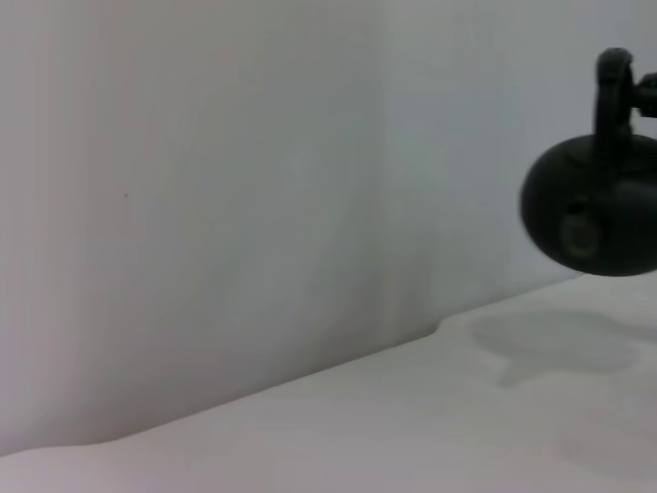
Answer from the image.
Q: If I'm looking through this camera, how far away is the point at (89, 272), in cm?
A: Somewhere near 42.4 centimeters.
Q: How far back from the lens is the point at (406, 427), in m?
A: The camera is 0.425 meters from the point at (406, 427).
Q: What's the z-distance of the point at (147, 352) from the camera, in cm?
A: I'd say 46.1 centimeters.
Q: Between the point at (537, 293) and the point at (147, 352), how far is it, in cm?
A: Looks like 47.3 centimeters.
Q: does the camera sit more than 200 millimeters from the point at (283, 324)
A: yes
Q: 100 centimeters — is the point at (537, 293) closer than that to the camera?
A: yes
